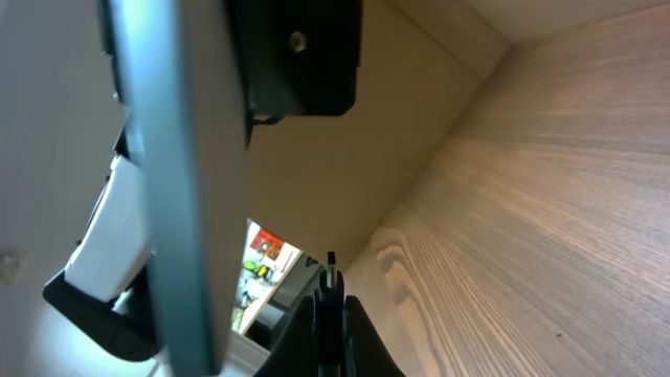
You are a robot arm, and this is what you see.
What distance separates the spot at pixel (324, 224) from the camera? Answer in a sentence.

In camera coordinates, the spot at pixel (324, 224) has a depth of 38.6 inches.

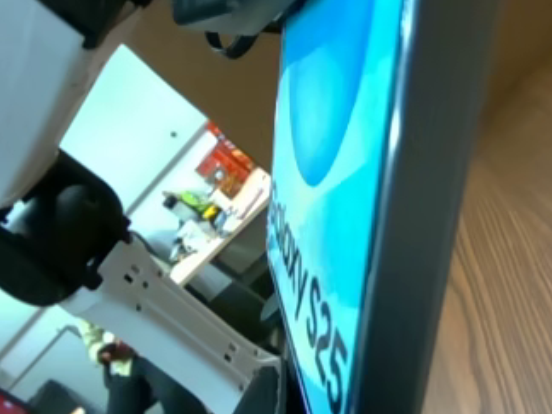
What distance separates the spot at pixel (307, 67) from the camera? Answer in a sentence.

In camera coordinates, the spot at pixel (307, 67) has a depth of 3.1 inches.

